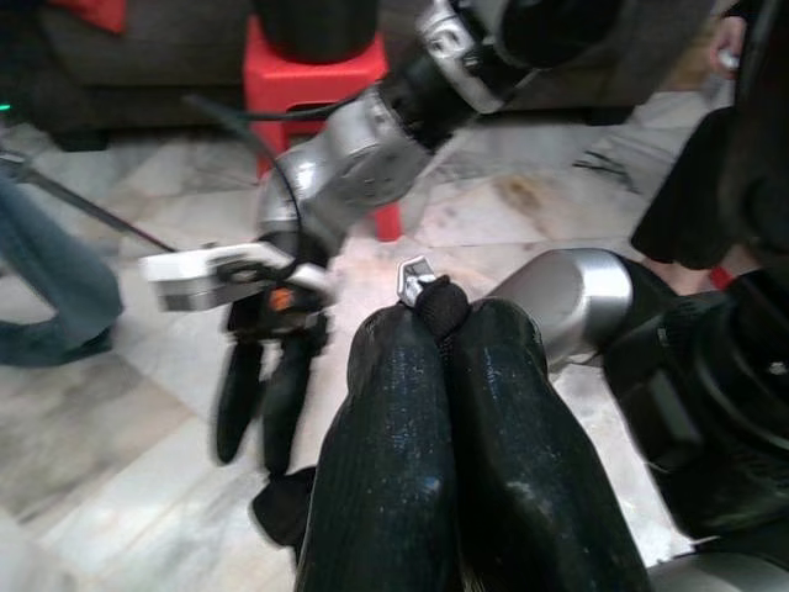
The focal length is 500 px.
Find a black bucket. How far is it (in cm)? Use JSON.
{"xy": [311, 31], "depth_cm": 87.9}
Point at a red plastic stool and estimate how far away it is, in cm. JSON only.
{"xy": [280, 85], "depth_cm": 93.4}
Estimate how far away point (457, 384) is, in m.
0.073
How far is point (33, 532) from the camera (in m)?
0.863
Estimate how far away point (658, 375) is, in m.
0.268
